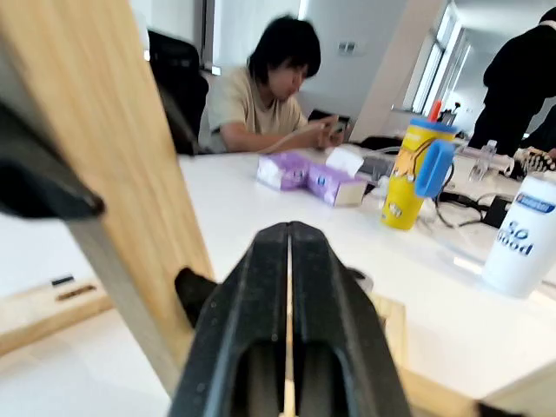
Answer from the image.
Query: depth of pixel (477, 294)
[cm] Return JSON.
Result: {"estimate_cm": 34.2}
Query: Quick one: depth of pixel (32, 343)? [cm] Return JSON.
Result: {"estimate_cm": 19.6}
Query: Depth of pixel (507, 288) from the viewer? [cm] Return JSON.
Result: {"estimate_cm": 36.4}
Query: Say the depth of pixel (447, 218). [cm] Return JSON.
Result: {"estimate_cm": 58.2}
